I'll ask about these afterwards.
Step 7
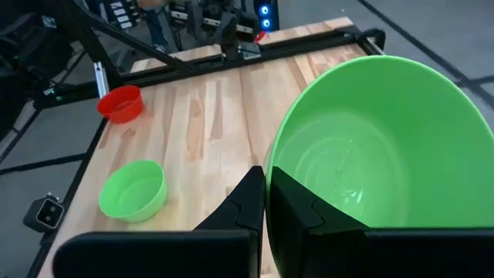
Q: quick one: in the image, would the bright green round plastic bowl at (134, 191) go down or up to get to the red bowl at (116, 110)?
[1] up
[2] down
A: 1
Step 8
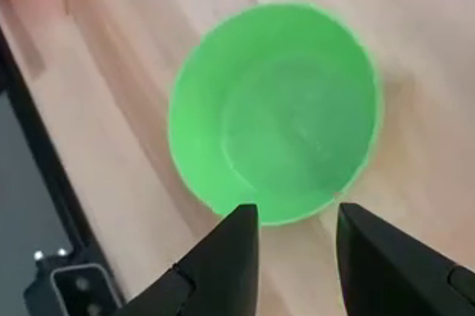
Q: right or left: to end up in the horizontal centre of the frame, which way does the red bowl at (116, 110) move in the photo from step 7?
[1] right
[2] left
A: 1
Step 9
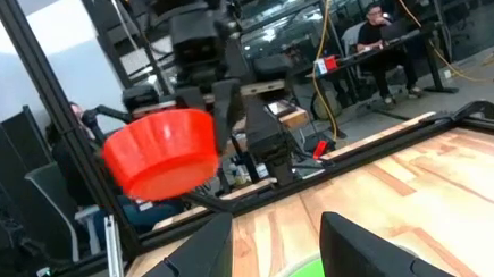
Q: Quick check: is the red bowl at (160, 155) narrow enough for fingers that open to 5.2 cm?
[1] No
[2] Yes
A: 1
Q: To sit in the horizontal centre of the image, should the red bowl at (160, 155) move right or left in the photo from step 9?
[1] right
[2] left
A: 1
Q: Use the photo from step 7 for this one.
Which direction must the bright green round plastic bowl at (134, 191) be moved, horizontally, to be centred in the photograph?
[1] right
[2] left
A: 1
